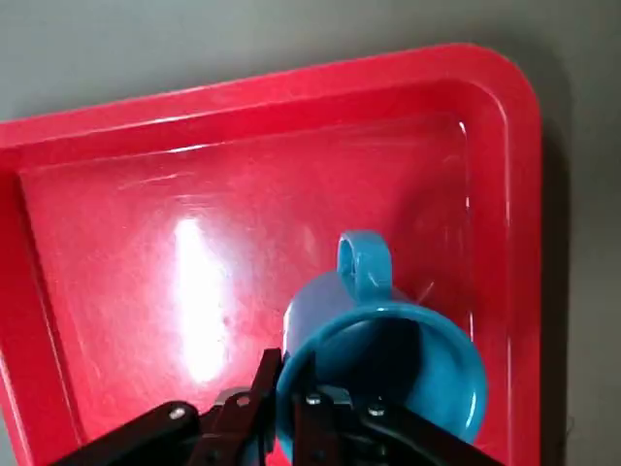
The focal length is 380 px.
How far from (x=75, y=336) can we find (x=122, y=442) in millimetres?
214

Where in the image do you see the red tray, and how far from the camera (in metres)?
[127, 263], 0.243 metres

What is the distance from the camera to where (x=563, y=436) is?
0.205 meters

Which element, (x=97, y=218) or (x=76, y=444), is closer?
(x=97, y=218)

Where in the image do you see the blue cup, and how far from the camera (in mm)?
[374, 360], 187 mm

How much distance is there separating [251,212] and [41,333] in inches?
7.28

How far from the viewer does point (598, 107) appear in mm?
170

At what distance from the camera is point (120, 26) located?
211mm

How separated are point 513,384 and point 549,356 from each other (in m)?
0.041

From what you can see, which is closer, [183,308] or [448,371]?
[448,371]

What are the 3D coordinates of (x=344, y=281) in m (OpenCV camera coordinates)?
(0.015, 0.021, 0.168)

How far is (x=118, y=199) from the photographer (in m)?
0.234

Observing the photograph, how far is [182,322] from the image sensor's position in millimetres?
243

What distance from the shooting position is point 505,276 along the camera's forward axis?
0.543ft

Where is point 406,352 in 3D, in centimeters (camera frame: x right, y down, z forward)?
(4.6, 5.8, 18.4)

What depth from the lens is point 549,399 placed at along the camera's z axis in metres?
0.202

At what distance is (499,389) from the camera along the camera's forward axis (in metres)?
0.181

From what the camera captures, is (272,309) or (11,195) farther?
(11,195)

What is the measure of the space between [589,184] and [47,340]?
34.9cm
